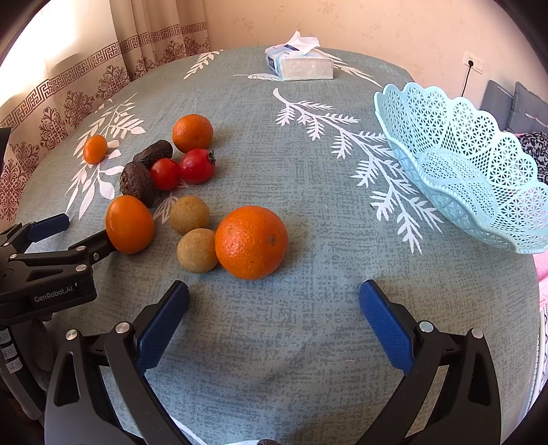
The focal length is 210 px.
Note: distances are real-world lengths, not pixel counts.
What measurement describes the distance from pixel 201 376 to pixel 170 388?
2.1cm

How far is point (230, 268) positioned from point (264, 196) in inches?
2.60

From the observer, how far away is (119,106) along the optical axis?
308mm

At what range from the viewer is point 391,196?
14.3 cm

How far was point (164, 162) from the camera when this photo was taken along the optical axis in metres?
0.148

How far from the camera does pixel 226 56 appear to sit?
14.98 inches

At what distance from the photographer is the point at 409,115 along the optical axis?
6.68 inches

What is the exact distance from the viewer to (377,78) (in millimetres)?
304

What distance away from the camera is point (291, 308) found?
10.4 centimetres

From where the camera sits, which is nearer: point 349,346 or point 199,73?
point 349,346

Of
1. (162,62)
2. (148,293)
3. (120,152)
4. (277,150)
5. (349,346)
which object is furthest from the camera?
(162,62)

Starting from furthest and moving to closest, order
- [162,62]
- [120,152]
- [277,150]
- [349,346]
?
[162,62] > [120,152] > [277,150] > [349,346]

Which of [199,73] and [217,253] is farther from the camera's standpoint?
[199,73]

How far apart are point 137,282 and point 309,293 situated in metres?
0.107

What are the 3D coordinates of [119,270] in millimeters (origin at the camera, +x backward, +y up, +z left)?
(-119, -33, 108)

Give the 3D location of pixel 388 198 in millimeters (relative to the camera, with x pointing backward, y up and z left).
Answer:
(-143, 20, -89)

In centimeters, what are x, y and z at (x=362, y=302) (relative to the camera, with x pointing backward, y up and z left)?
(-9.9, -4.1, -4.8)

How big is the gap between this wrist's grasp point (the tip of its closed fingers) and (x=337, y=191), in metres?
0.079

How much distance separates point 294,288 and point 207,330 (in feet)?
0.171

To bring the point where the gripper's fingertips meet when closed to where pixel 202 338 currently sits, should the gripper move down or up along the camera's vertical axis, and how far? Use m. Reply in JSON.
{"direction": "down", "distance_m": 0.023}

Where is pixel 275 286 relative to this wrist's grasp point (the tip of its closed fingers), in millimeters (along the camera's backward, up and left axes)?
(17, 3, -1)

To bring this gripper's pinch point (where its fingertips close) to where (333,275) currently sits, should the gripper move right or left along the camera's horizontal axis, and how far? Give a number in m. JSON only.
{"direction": "right", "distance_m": 0.034}

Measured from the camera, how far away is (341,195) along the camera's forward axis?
0.481 ft

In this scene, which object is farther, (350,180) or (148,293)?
(350,180)

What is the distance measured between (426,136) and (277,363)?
25.5 cm

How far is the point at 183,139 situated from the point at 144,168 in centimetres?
4.9

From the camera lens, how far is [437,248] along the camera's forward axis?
0.116m
